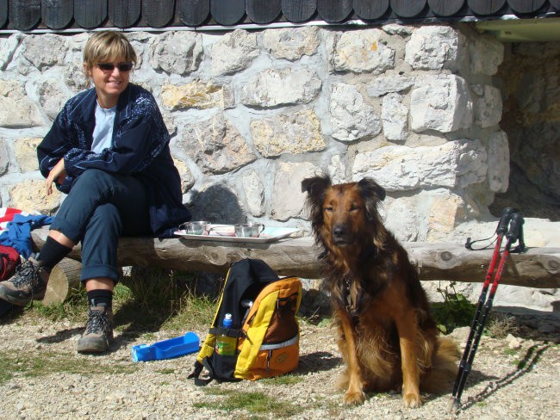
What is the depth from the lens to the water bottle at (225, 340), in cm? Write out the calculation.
Edges: (229, 313), (224, 355)
Real size parallel to the image plane ≈ 23.5 cm
Size in pixels = sqrt((229 - 224)^2 + (355 - 313)^2) = 42 px
Focal length ≈ 710 px
Depth = focal length * real size / size in pixels = 710 * 23.5 / 42 = 397.3 cm
